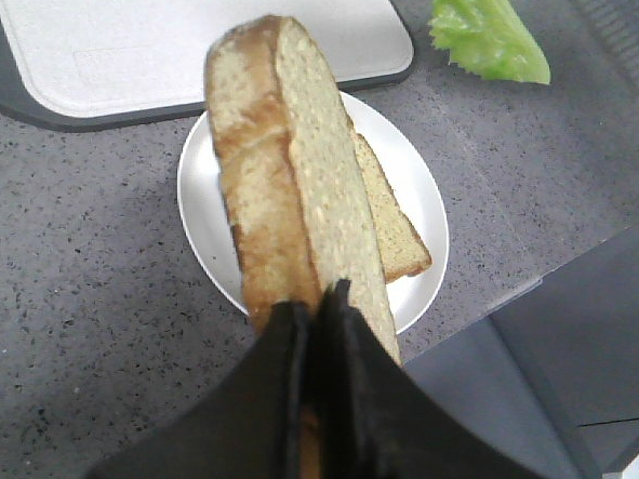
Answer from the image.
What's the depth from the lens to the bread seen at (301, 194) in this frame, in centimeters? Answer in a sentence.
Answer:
The distance from the camera to the bread seen at (301, 194) is 12.0 cm.
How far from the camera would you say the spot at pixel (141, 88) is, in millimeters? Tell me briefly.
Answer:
The depth of the spot at pixel (141, 88) is 326 mm.
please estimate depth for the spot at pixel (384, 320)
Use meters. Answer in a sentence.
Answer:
The camera is separated from the spot at pixel (384, 320) by 0.177 m.
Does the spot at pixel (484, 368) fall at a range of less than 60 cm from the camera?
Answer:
no
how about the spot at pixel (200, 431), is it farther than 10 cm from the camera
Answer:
no
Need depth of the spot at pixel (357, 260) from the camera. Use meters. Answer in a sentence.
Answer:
From where the picture was taken, the spot at pixel (357, 260) is about 0.159 m away.
